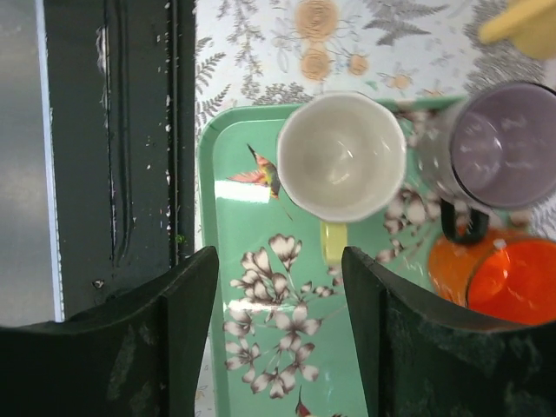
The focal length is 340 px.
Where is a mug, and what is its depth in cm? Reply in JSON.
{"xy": [485, 154], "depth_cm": 31.1}
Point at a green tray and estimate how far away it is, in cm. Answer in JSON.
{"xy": [282, 338], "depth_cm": 35.3}
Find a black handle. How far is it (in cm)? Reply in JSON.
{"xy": [478, 228], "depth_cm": 25.4}
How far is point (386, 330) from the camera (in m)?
0.088
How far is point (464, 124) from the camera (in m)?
0.309
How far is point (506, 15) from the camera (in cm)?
26.1
